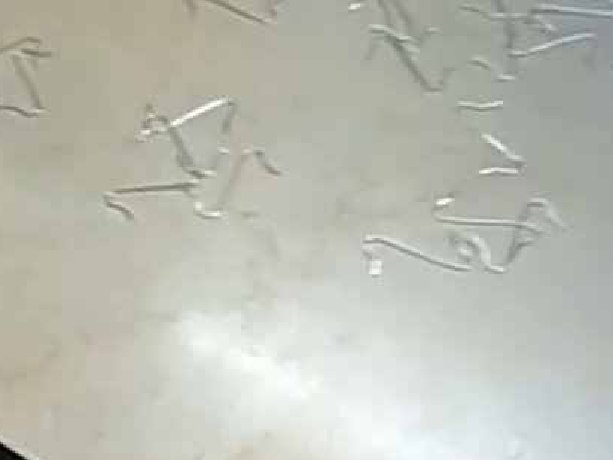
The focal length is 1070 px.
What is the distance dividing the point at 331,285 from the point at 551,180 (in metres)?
0.09

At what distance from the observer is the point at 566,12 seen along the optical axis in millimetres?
452

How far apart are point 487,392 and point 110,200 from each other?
14.7cm

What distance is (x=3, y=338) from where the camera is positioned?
353mm

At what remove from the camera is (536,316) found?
37.1 centimetres

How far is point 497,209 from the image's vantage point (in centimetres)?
39.5

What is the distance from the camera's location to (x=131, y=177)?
39.5 cm

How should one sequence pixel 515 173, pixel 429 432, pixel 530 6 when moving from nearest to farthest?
1. pixel 429 432
2. pixel 515 173
3. pixel 530 6

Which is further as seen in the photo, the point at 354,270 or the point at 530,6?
the point at 530,6

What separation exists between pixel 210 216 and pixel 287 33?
95mm

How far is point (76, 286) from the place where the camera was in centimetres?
36.9

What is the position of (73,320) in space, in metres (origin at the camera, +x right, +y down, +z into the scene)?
(-0.080, 0.031, 0.361)

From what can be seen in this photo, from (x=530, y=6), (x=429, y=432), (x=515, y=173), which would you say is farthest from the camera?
(x=530, y=6)

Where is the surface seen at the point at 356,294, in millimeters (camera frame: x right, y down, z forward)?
(16, 22, 372)

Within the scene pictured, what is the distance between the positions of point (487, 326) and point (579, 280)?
1.47 inches

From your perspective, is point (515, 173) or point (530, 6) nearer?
point (515, 173)

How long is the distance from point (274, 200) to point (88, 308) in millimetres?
79

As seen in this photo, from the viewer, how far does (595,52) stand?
0.44 metres

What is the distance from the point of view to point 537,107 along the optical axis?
422 millimetres

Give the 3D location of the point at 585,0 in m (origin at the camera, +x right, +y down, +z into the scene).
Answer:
(0.110, -0.092, 0.458)

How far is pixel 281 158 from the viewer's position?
0.40 metres

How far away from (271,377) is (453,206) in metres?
0.10
